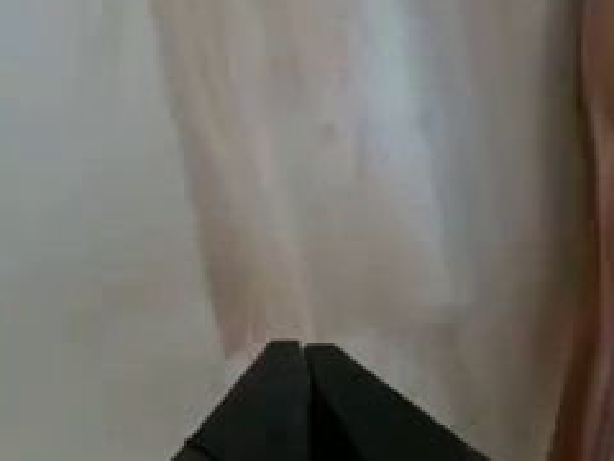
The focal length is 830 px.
> In this picture, how far from the camera is pixel x=211, y=388?
[A] 6 inches
[B] 3 inches
[C] 2 inches
A
> how far pixel x=295, y=139 from pixel x=55, y=364
[A] 5 inches
[B] 4 inches
[C] 2 inches
C
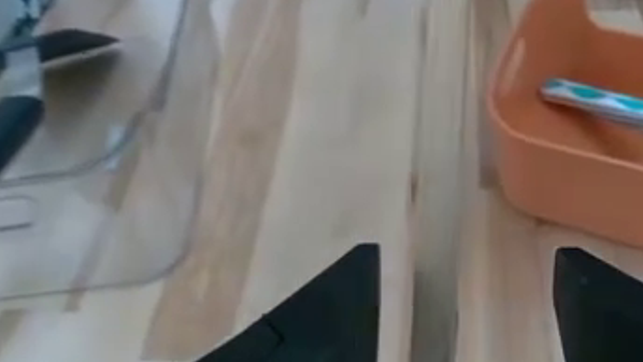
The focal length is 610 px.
> In this picture, how far from the camera is pixel x=230, y=90?
[A] 71 inches
[B] 45 inches
[C] 28 inches
[D] 18 inches
D
> how far pixel x=120, y=297 from pixel x=279, y=355
[A] 5 inches
[B] 12 inches
[C] 8 inches
B
